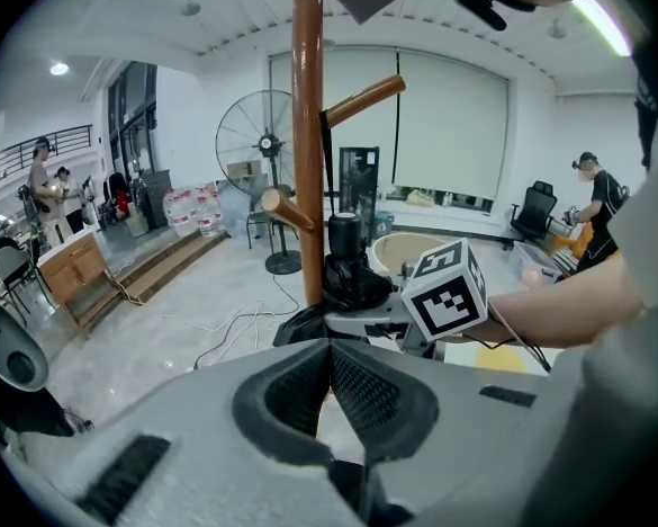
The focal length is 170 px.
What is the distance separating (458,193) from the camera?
82.67 inches

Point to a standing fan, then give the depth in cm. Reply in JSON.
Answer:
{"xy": [263, 150], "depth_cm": 104.5}

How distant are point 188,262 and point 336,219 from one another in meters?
2.099

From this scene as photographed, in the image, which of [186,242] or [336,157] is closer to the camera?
[186,242]

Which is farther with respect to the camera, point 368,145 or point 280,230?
point 368,145

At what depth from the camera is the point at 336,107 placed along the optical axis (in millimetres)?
128

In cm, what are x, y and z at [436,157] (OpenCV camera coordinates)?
(152.8, -149.1, 190.8)

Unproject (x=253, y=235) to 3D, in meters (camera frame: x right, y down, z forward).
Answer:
(-1.001, -0.363, 2.126)

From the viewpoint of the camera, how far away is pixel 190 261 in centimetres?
160.5

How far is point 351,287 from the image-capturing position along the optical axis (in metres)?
0.209

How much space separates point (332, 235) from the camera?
0.665 ft

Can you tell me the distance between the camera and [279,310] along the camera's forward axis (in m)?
1.141

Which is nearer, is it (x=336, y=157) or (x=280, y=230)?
(x=280, y=230)

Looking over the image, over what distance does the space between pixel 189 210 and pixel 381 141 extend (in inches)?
107.89

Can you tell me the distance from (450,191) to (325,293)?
286.6cm

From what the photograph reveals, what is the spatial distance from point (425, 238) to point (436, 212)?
4.563ft

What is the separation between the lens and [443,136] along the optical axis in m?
1.734

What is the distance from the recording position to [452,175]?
198.4 cm
